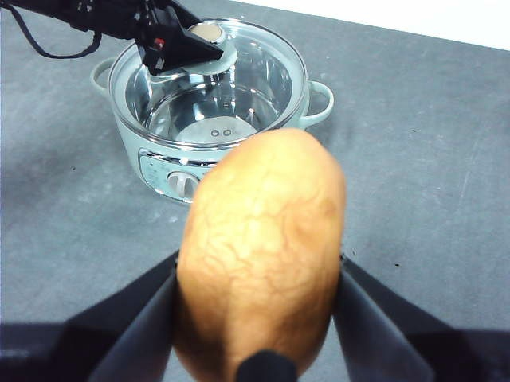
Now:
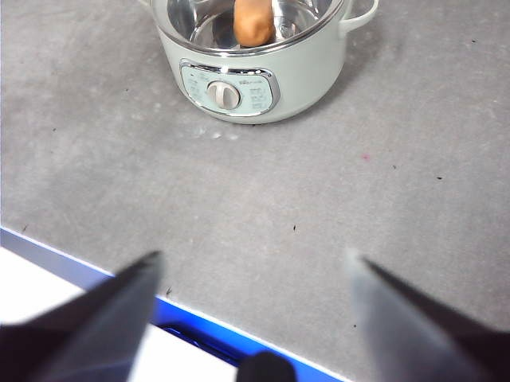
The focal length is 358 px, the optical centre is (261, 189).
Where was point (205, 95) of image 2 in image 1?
[164, 183]
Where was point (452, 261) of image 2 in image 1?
hidden
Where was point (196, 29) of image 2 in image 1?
[152, 114]
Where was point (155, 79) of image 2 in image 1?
[107, 157]
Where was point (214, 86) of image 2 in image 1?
[175, 176]
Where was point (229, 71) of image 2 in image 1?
[190, 162]
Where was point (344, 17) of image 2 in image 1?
[303, 113]
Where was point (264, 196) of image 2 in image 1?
hidden
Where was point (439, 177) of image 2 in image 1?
[396, 264]
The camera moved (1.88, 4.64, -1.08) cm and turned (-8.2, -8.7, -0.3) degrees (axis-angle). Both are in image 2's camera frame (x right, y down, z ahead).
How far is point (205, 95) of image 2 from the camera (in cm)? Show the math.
Same point in image 1: (164, 183)
Lens distortion: small
Corrected for the turn = (164, 183) rotated by (8.2, 8.7, 0.3) degrees = (220, 132)
Parallax in y = 132 - 95 = 37 px
Pixels from centre = 132 - 189 = -57 px
Depth = (focal length * move down - pixels from centre * move ahead) / parallax = (358 * 4.64 - (-57) * (-1.08)) / 37 = (1661.12 - 61.56) / 37 = 1599.56 / 37 = 43.2 cm
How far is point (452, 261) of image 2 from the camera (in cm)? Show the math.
Same point in image 1: hidden, so can't triangulate
Depth by eye ≈ 39.1 cm
